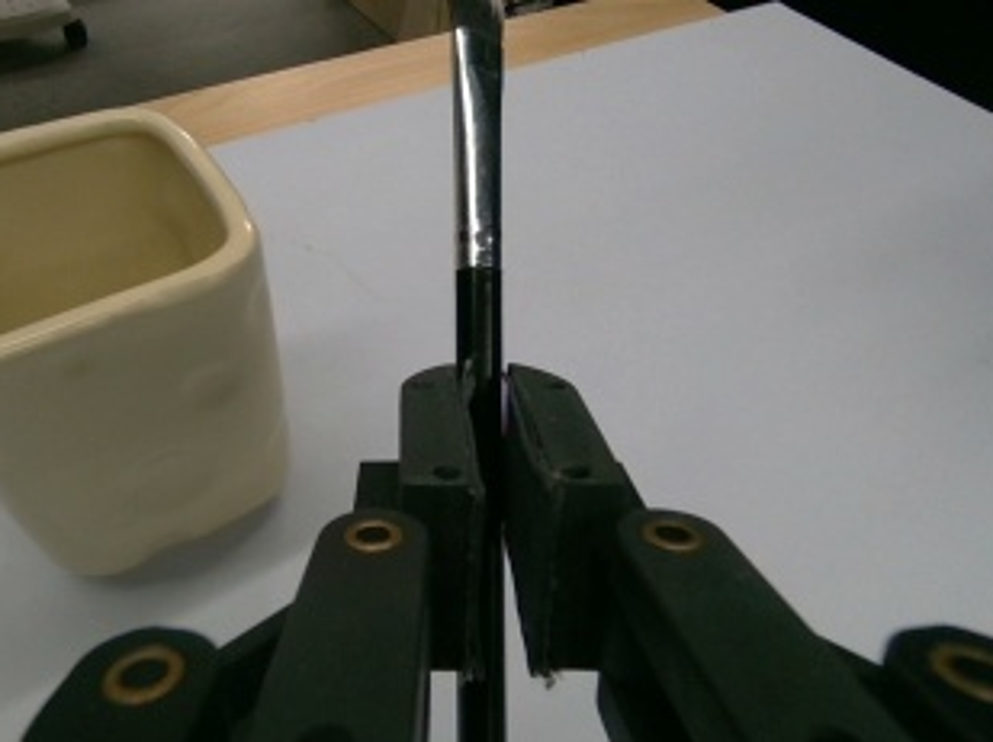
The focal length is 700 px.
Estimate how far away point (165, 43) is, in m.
1.647
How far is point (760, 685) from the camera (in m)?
0.051
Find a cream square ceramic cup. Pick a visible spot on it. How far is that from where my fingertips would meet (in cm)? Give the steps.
Where the fingertips would meet: pixel (475, 425), depth ≈ 11.2 cm
Cream square ceramic cup: pixel (62, 268), depth ≈ 21.4 cm
Ahead = object depth − fingertip depth = 21.4 − 11.2 = 10.2 cm
Right of the fingertips ≈ -11.7 cm
Down from the fingertips ≈ -4.2 cm
Straight-line distance = √(ahead² + right² + down²) = √(10.2² + (-11.7)² + (-4.2)²) = 16.1 cm
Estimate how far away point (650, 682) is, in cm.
6.6
